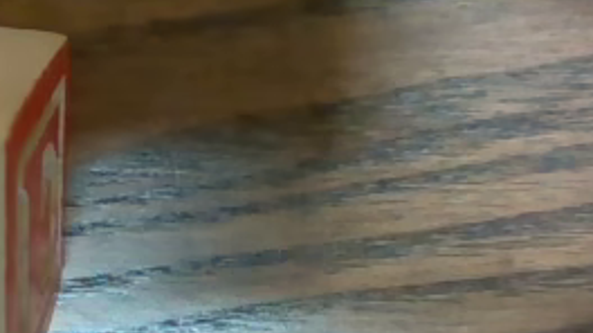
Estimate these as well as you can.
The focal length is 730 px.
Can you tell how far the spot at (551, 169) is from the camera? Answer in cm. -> The spot at (551, 169) sits about 8.5 cm away.
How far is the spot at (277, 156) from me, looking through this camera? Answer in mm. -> I'd estimate 80 mm.
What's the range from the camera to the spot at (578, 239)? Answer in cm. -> Its depth is about 8.9 cm.
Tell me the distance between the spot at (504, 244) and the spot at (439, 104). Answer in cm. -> Estimated: 1.9 cm.
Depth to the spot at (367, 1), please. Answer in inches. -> About 3.0 in from the camera.
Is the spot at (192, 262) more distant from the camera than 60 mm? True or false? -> true
